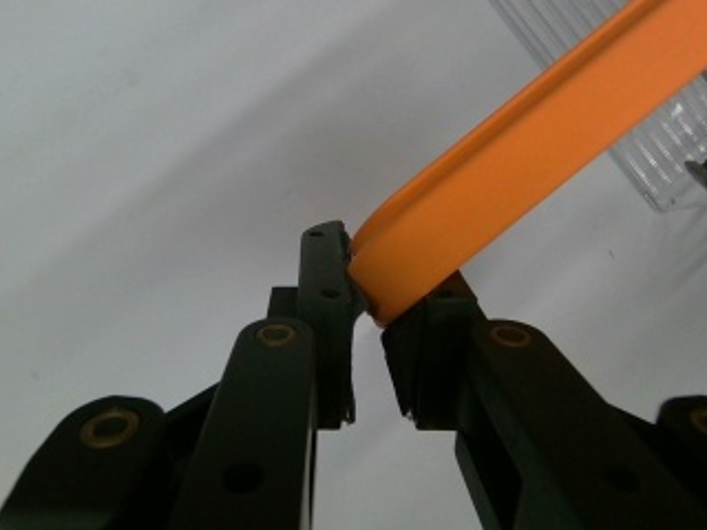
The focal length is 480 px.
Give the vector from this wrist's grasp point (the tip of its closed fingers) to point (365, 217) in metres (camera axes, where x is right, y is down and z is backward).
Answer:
(0.001, -0.027, -0.143)

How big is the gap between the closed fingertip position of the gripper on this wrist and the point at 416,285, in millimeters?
23

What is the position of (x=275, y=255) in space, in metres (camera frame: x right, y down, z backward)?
(-0.041, -0.005, -0.247)

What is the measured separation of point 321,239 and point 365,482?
0.598 ft

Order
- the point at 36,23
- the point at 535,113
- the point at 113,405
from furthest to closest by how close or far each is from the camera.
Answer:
the point at 36,23
the point at 535,113
the point at 113,405

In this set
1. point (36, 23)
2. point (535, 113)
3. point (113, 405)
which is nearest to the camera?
point (113, 405)

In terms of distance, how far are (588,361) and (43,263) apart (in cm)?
29.4

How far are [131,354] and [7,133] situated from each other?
0.123 meters

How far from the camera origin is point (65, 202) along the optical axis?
9.02 inches

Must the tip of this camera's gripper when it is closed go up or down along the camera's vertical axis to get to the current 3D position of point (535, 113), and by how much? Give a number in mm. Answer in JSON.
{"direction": "up", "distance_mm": 28}

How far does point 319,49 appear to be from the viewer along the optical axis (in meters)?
0.253

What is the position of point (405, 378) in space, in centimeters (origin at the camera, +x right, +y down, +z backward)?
(1.0, 2.2, -9.2)

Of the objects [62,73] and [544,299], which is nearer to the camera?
[62,73]

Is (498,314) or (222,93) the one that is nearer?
(222,93)

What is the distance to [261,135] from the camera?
0.247 m

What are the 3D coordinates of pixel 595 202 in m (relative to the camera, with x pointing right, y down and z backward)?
(0.138, -0.036, -0.279)

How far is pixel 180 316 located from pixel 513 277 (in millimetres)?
179

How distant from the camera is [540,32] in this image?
0.273 meters

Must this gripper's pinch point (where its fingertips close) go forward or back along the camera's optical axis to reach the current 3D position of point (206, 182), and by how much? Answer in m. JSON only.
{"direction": "forward", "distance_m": 0.129}

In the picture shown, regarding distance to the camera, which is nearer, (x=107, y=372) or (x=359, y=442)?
(x=107, y=372)

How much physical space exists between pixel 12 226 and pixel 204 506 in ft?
0.778

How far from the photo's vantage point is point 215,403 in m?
0.061

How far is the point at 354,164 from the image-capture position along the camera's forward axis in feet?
0.836

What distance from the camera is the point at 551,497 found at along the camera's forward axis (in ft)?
0.169

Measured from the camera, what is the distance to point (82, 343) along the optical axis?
0.229m

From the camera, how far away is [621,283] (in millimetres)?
280

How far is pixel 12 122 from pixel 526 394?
0.264 meters
